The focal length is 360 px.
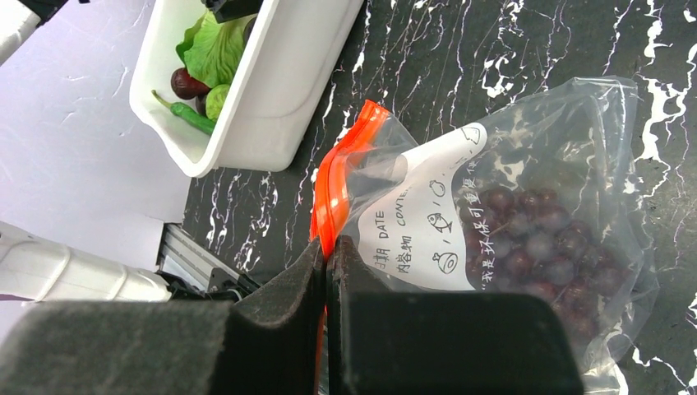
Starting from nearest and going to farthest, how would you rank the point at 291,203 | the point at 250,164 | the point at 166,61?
the point at 250,164 < the point at 291,203 < the point at 166,61

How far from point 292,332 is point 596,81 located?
1.115 feet

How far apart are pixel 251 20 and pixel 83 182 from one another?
420 millimetres

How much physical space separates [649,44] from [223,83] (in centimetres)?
52.9

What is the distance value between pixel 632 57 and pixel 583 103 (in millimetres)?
47

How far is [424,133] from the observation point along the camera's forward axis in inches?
15.53

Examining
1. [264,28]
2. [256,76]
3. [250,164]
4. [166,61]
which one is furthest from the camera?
[166,61]

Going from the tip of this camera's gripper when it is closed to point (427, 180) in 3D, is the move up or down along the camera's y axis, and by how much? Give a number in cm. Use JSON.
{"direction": "up", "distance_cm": 2.7}

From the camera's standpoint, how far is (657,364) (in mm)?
255

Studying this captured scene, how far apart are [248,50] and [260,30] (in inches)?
0.96

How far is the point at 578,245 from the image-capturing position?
28.3 cm

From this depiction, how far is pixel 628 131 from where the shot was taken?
0.278 m

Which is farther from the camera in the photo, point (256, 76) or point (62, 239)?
point (62, 239)

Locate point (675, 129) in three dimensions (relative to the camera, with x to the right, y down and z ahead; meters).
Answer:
(0.241, -0.053, 0.261)

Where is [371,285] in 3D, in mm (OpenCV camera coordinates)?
(6, 21, 91)

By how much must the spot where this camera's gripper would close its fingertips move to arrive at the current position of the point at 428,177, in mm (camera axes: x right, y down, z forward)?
(45, -28, 14)

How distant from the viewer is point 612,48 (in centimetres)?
29.0

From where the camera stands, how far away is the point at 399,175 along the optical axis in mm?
156

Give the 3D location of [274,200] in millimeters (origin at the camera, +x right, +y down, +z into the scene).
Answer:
(-115, -1, 551)

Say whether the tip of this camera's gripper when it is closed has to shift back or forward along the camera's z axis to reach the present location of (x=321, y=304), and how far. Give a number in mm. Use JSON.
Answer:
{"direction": "back", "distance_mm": 27}

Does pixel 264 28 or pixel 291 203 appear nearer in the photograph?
pixel 264 28

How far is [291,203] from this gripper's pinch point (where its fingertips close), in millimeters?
383

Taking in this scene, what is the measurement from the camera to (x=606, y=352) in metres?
0.273

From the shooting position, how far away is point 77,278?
37.9cm

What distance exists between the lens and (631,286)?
268 mm

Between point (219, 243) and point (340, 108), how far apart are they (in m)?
0.340

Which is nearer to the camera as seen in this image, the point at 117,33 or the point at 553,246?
the point at 553,246
